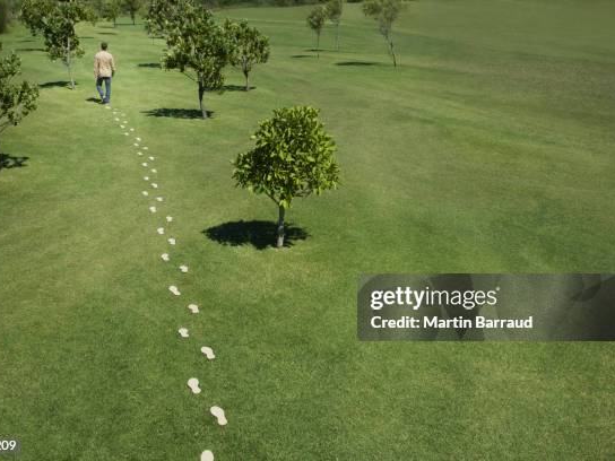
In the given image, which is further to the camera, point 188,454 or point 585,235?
point 585,235

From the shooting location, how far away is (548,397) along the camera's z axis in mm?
10399

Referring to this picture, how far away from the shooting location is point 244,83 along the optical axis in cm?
4441

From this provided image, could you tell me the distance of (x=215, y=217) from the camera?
17613 millimetres

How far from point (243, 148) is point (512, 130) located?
17.4 m

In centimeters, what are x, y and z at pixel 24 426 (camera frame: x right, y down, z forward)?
(-496, 344, 874)

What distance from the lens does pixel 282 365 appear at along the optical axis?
10740 millimetres

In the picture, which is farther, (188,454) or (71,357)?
(71,357)

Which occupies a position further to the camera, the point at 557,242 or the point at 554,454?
the point at 557,242

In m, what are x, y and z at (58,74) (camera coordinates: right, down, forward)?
(-19.85, -12.47, 39.77)

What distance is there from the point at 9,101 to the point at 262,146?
35.6ft

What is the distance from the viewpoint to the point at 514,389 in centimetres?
1055

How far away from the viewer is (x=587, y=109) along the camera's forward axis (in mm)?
39675

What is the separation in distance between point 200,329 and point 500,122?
28.5 m

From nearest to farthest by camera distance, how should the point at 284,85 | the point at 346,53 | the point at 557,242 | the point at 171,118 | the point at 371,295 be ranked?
the point at 371,295 < the point at 557,242 < the point at 171,118 < the point at 284,85 < the point at 346,53

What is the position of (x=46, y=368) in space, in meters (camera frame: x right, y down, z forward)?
(-5.29, 2.81, 10.13)

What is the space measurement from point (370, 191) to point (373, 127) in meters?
11.7

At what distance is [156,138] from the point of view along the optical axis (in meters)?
25.8

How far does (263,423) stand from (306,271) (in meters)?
5.76

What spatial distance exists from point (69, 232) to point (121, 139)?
10625mm

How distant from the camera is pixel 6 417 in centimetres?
890

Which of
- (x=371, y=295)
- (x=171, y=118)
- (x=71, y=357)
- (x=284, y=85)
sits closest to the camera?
(x=71, y=357)

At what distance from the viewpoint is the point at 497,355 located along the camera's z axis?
453 inches
